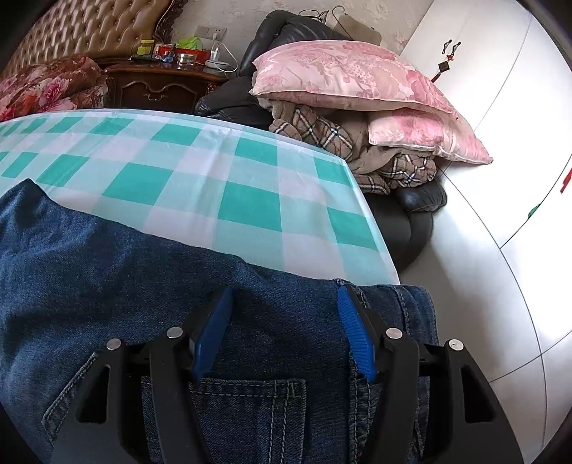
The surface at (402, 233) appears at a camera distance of 66.6cm.
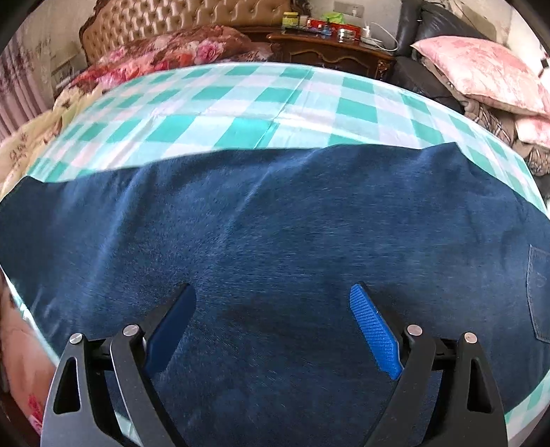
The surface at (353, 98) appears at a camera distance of 27.6cm.
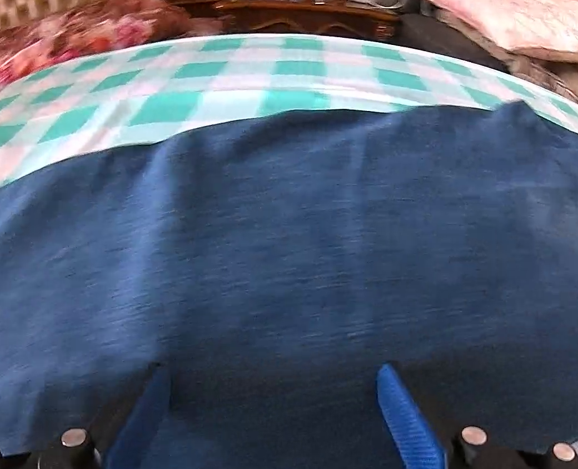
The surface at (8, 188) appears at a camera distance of 20.1cm.
